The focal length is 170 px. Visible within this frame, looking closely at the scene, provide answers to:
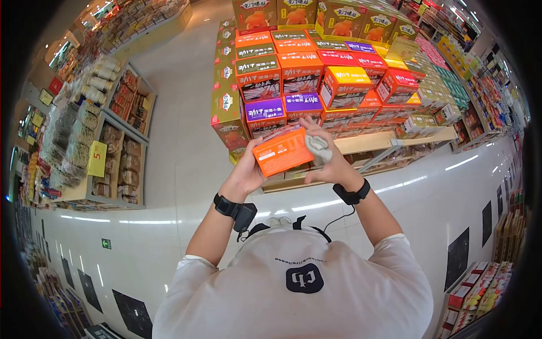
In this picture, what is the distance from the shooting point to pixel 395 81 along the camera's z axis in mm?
394

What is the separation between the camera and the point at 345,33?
410mm

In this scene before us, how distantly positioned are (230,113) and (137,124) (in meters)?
1.905

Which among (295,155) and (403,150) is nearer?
(295,155)

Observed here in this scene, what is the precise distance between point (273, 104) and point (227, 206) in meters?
0.336

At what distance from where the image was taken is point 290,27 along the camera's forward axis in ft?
1.501

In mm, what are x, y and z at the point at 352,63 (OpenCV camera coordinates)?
(243, -313, 407)

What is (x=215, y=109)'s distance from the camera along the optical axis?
447 mm

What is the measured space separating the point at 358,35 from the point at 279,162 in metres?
0.534

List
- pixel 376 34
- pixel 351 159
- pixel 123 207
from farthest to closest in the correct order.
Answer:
pixel 123 207, pixel 351 159, pixel 376 34

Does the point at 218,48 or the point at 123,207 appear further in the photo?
the point at 123,207

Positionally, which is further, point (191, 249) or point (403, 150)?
point (403, 150)

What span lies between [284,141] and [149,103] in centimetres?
236.5

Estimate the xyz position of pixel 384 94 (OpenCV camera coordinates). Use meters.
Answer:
(0.404, -0.262, 0.480)

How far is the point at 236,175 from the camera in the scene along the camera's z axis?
0.371 metres

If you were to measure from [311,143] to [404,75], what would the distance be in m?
0.486

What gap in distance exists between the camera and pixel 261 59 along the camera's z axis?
16.39 inches

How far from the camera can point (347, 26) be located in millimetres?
379

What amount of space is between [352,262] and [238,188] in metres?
0.278

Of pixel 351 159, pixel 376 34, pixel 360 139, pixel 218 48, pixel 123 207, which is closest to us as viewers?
pixel 376 34

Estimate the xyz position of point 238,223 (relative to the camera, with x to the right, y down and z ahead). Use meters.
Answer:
(-0.072, 0.122, 0.366)

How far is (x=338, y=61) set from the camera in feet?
1.338

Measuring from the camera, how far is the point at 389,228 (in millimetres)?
351
